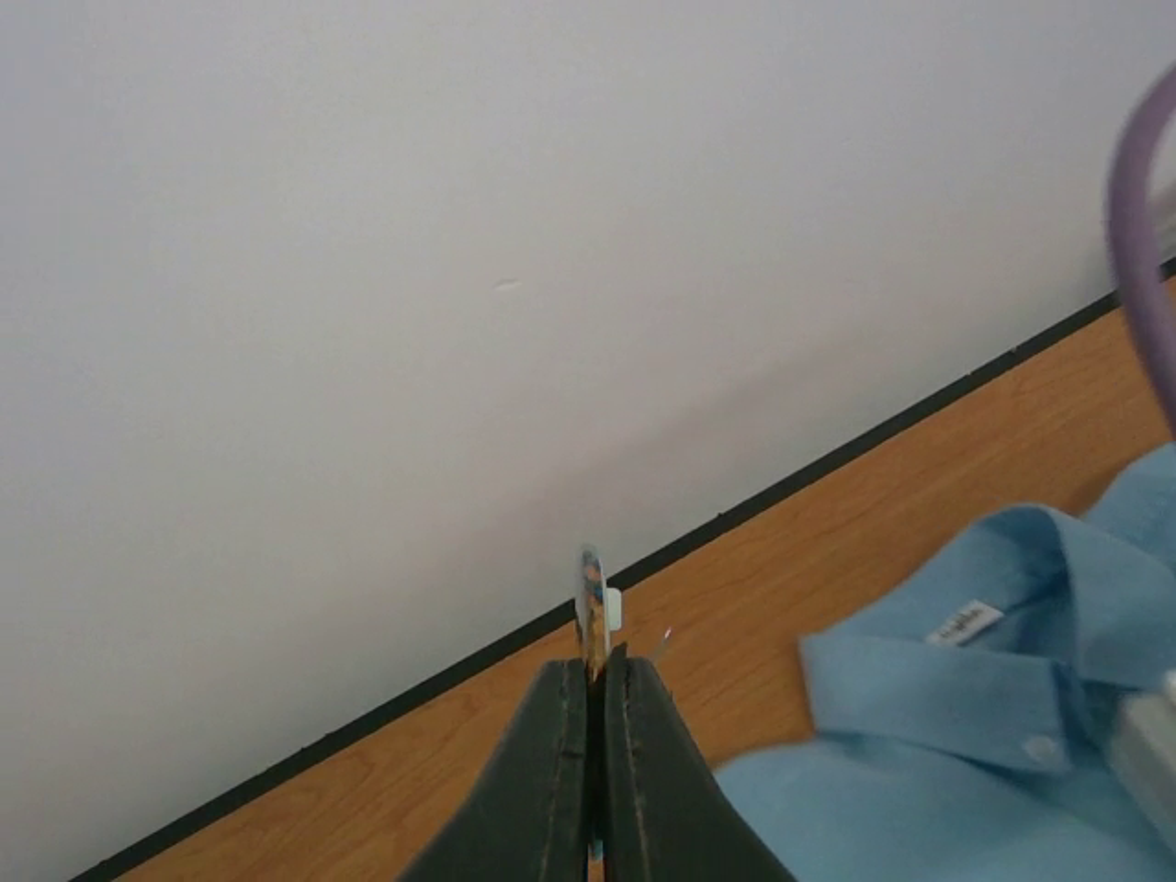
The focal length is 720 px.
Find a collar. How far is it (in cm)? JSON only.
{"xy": [1085, 588], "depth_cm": 29.6}
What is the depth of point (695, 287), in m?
0.400
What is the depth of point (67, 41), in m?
0.243
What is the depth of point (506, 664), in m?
0.405
